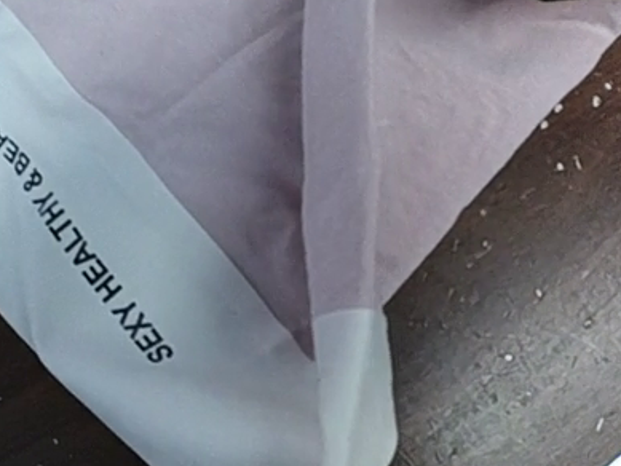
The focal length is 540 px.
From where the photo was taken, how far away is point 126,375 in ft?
0.484

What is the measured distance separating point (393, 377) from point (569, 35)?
12.3cm

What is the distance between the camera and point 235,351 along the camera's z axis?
0.147 meters

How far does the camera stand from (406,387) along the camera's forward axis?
0.144m

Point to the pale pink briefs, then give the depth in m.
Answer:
(200, 72), 0.158 m

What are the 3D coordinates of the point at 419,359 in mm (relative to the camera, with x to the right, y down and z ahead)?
(30, 35, 145)

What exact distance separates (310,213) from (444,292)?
4.4cm

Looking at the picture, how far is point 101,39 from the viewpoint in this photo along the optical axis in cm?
16.1

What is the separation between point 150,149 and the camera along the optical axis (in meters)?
0.156

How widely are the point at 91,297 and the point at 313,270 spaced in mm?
67

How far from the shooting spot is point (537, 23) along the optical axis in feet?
0.512

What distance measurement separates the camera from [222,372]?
5.76 inches

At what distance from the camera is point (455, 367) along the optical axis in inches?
5.67

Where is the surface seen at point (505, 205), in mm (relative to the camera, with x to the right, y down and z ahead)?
(57, -9, 150)

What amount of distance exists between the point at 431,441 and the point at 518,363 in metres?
0.034
